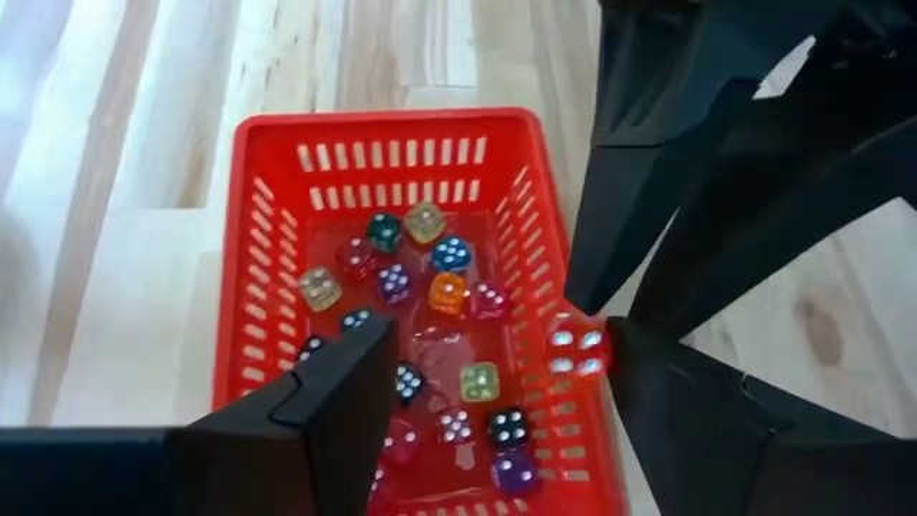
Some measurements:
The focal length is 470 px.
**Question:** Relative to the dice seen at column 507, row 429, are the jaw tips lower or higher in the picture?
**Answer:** higher

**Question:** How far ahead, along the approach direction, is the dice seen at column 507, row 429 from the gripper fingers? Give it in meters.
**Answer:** 0.05 m

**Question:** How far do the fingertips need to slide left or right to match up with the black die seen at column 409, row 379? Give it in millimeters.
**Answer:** 31 mm to the left

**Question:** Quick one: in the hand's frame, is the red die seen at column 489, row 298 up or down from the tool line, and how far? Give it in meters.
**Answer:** 0.03 m down

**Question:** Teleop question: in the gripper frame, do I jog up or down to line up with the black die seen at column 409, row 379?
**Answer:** down

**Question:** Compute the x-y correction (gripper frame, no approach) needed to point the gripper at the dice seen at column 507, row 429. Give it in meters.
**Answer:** 0.01 m to the right / 0.06 m down

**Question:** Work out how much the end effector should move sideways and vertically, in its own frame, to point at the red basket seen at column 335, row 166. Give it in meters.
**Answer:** 0.06 m to the left / 0.03 m up

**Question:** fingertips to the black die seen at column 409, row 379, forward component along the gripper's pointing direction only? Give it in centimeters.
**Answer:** 6 cm

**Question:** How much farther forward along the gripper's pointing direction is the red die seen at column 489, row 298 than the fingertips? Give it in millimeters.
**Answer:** 85 mm

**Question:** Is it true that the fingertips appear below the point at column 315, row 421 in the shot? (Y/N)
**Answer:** N

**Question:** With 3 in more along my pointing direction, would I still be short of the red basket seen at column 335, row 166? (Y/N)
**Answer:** Y

